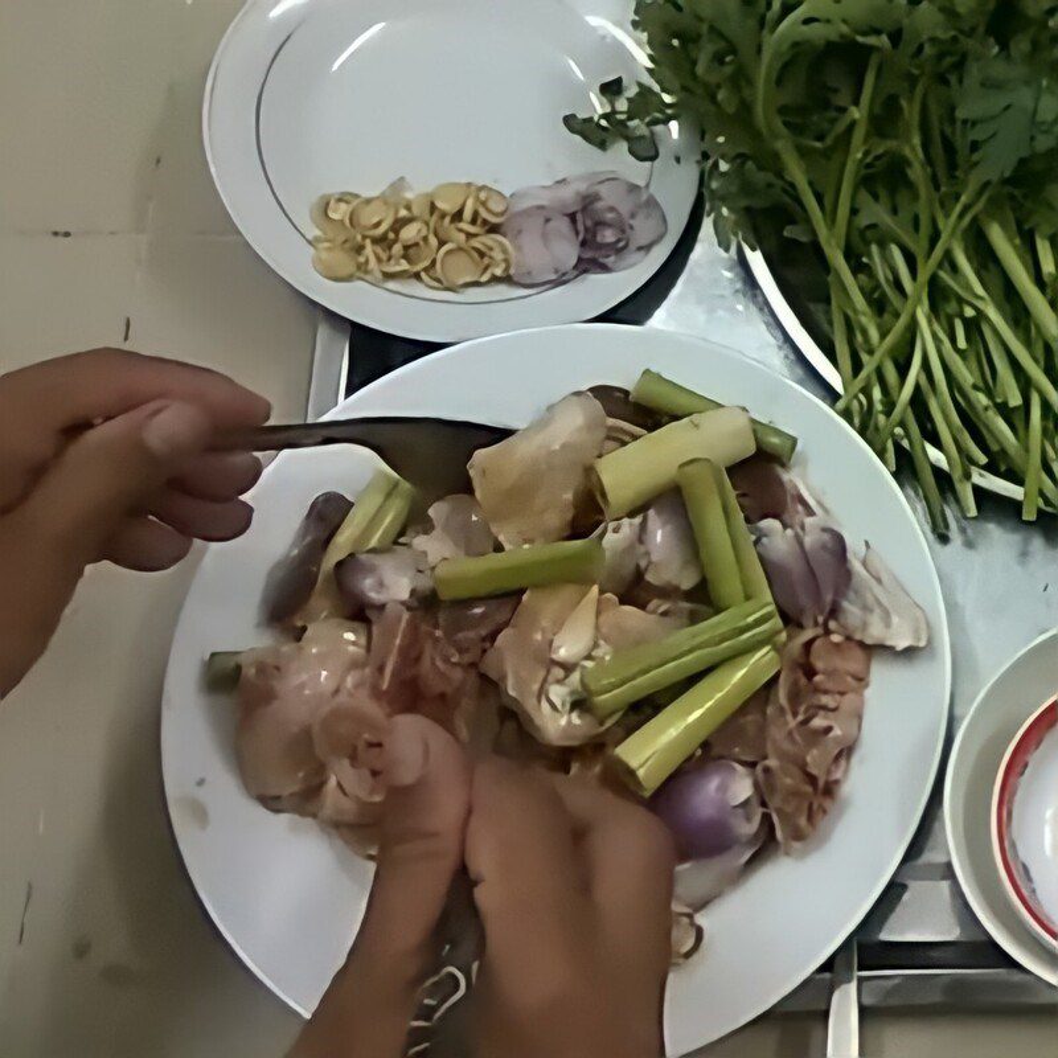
Q1. Determine the physical width of the raw chicken piece at [812, 730]. Reply in plain English.
A1. I'd say 0.029 meters.

Q2. Sanity check: how long is the raw chicken piece at [812, 730] really? Reply in plain English.
A2. That's around 0.069 meters.

Q3. the lemongrass stalk at [677, 655] how wide
Reply in plain English.
A3. About 0.015 meters, judging by the image.

